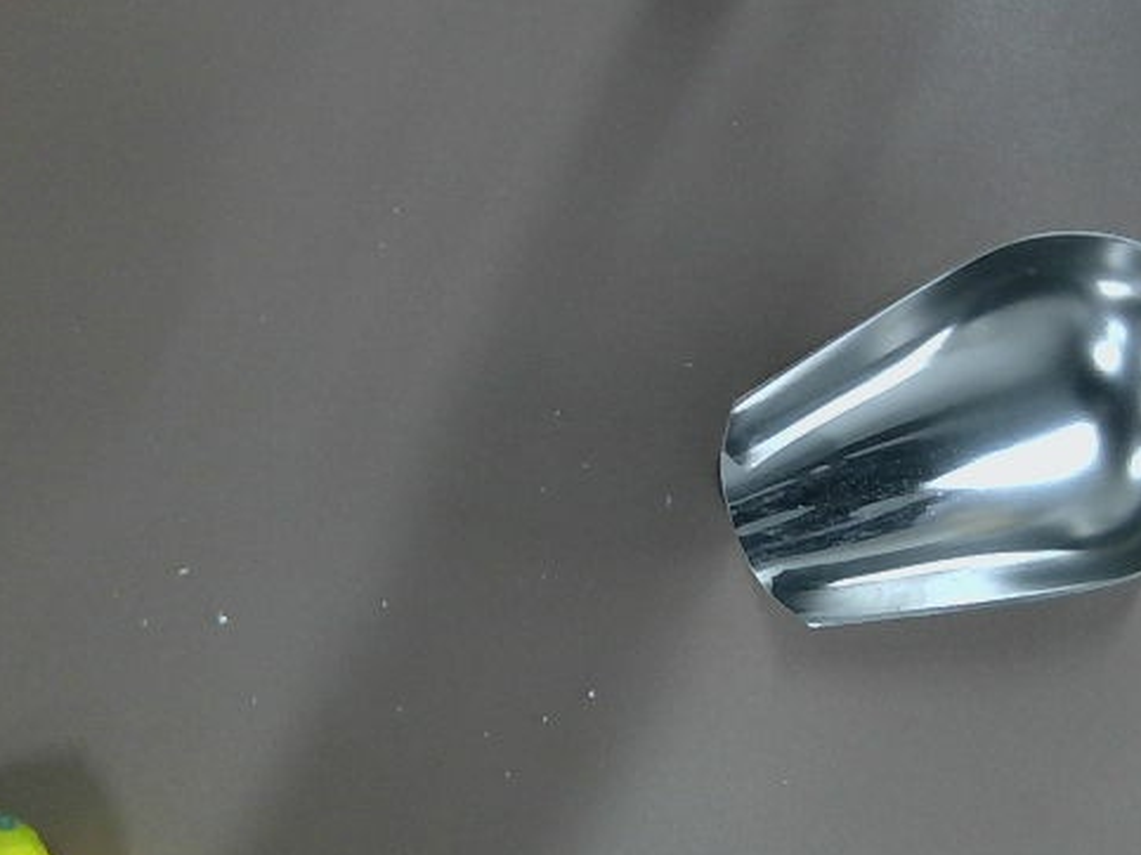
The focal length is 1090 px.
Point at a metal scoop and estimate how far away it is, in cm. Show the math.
Pixel: (1031, 431)
Edge pixels: (1085, 234), (1134, 575)
Span in pixels = √((1134 - 1085)² + (575 - 234)²) = 345 px
Physical span ≈ 9.4 cm
Distance = focal length × physical span / span in pixels = 1090 × 9.4 / 345 = 29.7 cm
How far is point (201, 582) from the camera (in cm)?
34.0
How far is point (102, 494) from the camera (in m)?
0.342
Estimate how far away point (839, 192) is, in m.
0.341
